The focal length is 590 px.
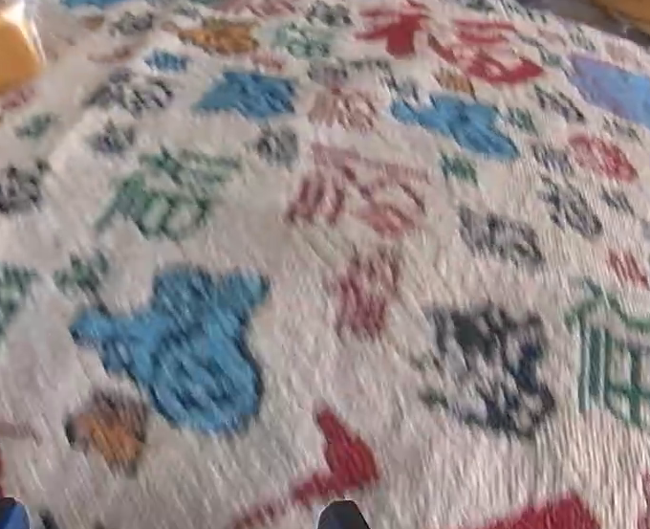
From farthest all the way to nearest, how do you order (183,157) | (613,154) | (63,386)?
1. (613,154)
2. (183,157)
3. (63,386)

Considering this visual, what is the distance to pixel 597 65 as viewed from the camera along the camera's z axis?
0.37 m

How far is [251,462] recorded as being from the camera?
0.459 feet

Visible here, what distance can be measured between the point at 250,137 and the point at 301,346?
0.11 meters

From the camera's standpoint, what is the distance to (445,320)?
18.2 centimetres

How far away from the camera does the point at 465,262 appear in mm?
202

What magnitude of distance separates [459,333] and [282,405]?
6.1 centimetres

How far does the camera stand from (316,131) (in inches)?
9.87

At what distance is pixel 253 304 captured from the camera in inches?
6.95

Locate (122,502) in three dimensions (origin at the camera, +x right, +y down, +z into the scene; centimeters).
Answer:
(-4.7, 5.7, 12.7)

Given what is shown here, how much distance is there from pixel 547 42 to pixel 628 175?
16.0 centimetres

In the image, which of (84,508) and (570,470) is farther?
(570,470)

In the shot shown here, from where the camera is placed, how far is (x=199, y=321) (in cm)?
17.0

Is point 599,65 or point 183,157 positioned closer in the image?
point 183,157

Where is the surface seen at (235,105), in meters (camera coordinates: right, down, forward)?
(-0.038, -0.072, 0.261)

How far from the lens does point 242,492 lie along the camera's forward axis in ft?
0.44

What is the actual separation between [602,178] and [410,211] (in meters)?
0.11

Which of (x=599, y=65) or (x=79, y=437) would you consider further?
(x=599, y=65)

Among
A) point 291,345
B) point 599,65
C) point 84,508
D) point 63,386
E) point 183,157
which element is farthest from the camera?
point 599,65

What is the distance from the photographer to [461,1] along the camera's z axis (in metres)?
0.42

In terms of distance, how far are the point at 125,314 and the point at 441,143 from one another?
0.514 ft

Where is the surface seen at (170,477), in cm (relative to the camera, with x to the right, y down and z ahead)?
(-3.7, 5.2, 13.4)

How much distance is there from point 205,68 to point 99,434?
0.685ft
